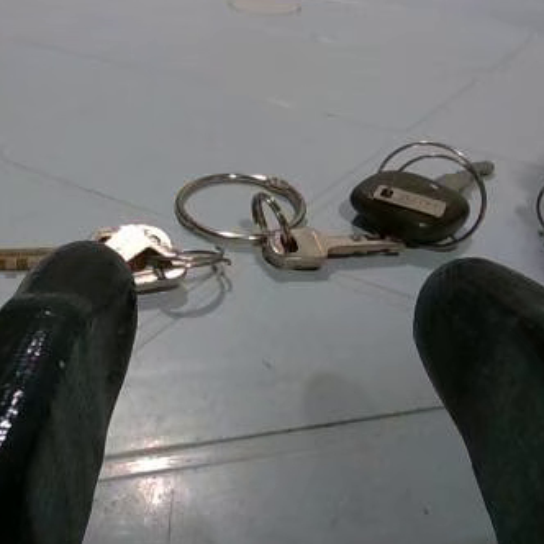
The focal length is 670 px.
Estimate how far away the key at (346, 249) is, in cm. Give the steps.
Actual span: about 4.4 cm
Edge pixels: (262, 249), (402, 249)
Apparent span = 402 - 262 = 140 px
Depth = focal length * actual span / apparent span = 670 * 4.4 / 140 = 21.1 cm
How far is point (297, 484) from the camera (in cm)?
13.2
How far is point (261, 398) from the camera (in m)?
0.151
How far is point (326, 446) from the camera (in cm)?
14.0
